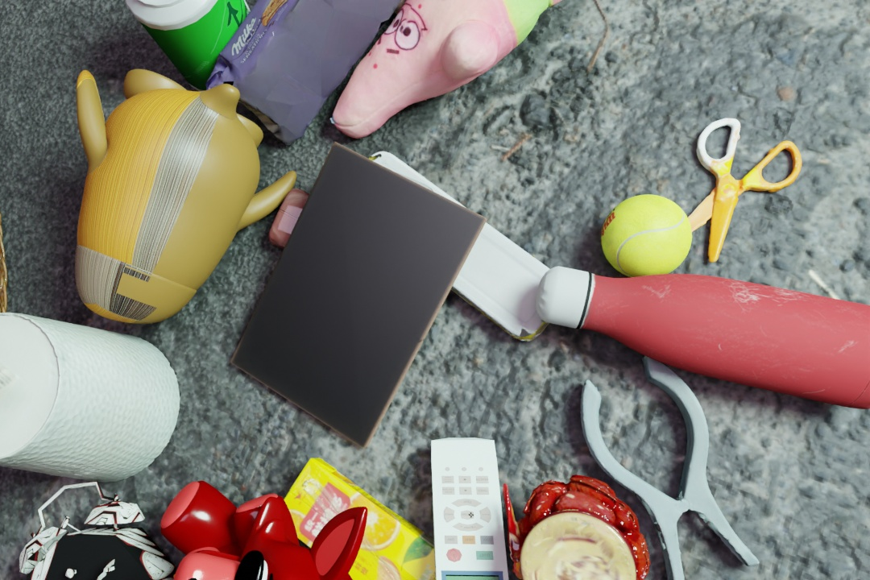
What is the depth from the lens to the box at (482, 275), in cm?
62.0
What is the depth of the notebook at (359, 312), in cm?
60.5
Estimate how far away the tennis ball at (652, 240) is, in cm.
57.1
